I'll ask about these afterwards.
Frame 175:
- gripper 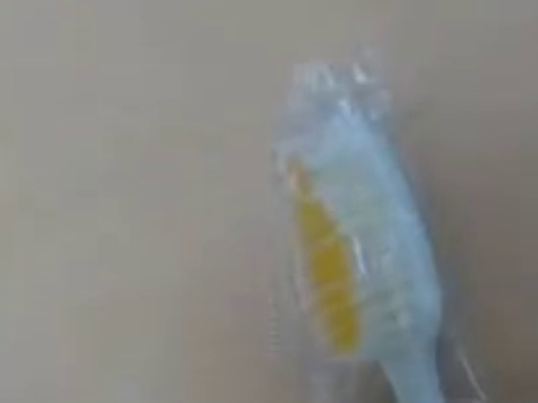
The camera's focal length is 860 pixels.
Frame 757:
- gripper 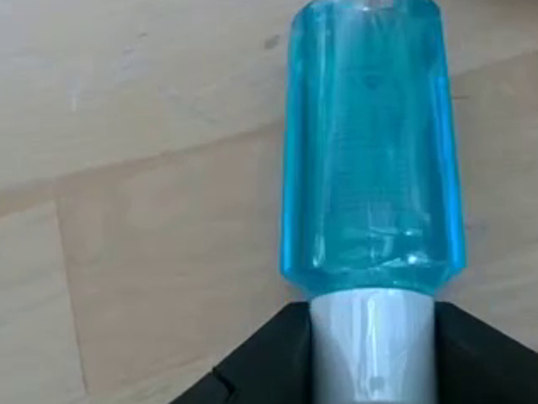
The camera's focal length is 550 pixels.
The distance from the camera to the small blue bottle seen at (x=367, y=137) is 10.0 centimeters.
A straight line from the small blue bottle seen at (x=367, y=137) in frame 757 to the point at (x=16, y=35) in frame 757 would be 9.8 centimeters long.
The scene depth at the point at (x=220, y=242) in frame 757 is 11.5 centimeters.
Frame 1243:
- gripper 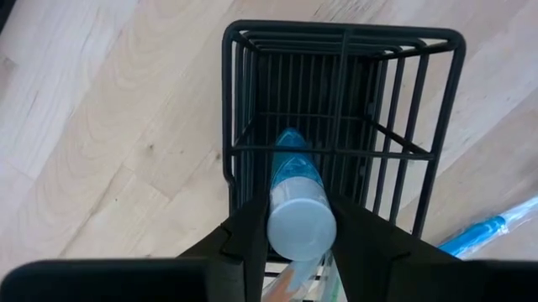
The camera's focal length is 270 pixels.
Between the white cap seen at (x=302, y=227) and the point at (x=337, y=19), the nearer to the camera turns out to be the white cap seen at (x=302, y=227).
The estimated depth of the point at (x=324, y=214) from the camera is 8.2 centimeters.
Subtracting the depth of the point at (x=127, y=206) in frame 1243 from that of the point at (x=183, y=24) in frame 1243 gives -4.7 centimeters.
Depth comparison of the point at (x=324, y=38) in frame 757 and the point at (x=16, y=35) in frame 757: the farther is the point at (x=16, y=35) in frame 757.
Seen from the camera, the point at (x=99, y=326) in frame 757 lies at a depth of 11.2 centimeters.
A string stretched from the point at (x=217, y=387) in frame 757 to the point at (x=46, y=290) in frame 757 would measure 6.0 centimeters.
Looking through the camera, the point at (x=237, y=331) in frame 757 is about 10.7 centimeters away.
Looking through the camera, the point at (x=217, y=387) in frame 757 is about 7.1 centimeters away.
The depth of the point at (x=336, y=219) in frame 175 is 11.1 centimeters.
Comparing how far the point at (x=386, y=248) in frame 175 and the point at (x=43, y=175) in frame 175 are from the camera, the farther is the point at (x=43, y=175) in frame 175.
